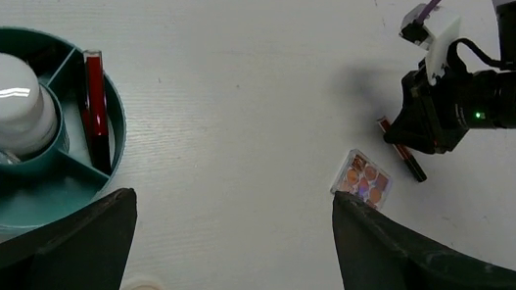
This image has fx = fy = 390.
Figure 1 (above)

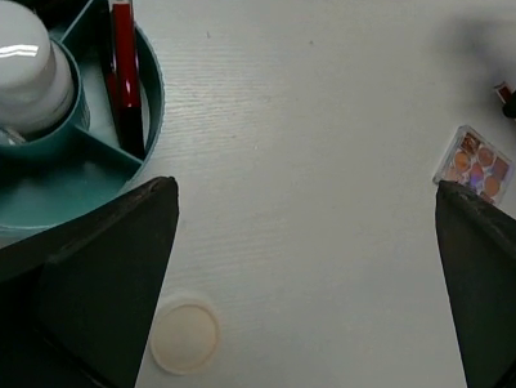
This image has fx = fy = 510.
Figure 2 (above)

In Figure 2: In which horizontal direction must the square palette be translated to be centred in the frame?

Left.

